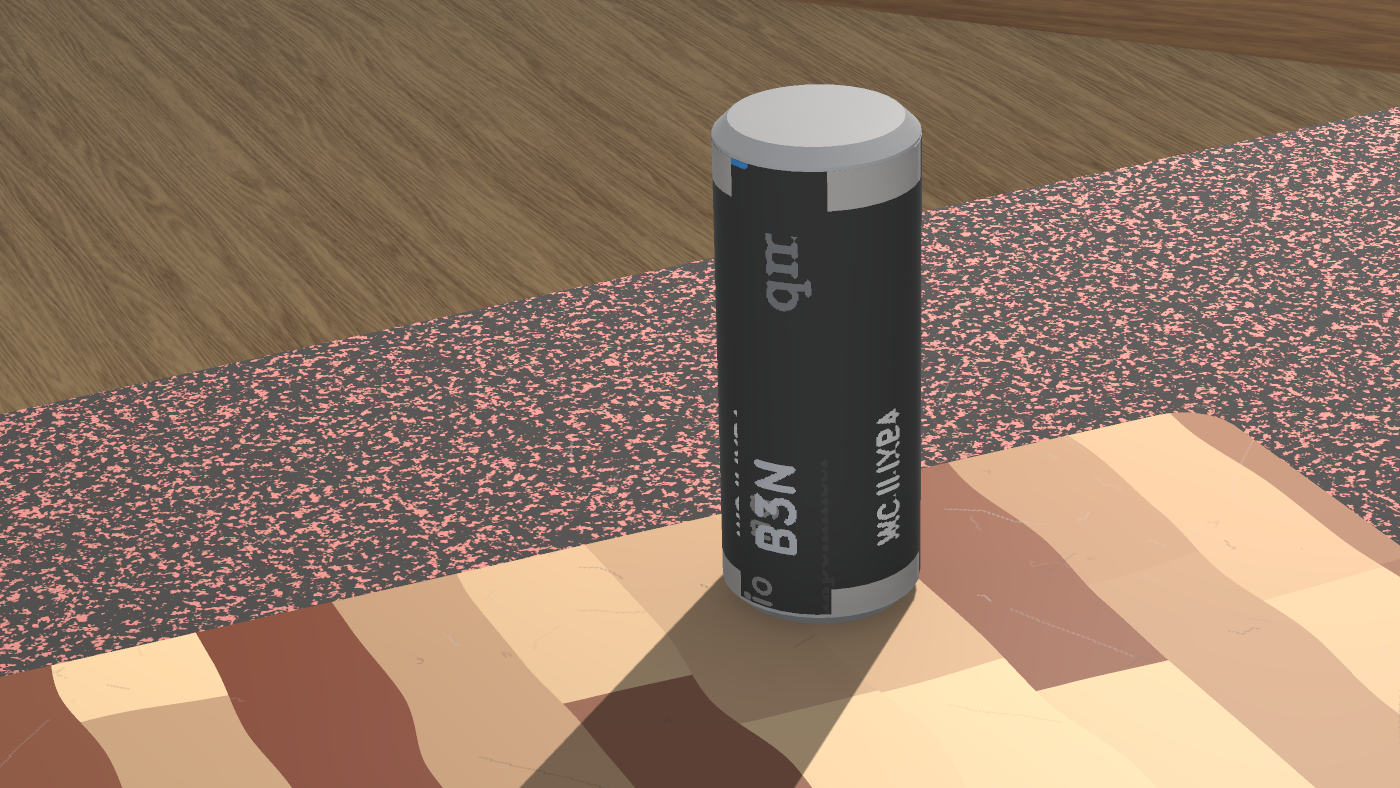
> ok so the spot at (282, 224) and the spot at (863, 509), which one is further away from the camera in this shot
The spot at (282, 224).
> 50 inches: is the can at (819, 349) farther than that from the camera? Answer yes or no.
No.
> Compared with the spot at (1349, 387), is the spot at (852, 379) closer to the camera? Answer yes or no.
Yes.
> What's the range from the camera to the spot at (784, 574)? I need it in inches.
Roughly 32.8 inches.
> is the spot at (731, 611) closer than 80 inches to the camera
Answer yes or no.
Yes.
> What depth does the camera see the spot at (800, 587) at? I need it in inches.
Roughly 32.8 inches.
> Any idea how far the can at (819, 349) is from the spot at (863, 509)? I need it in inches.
Roughly 1.9 inches.
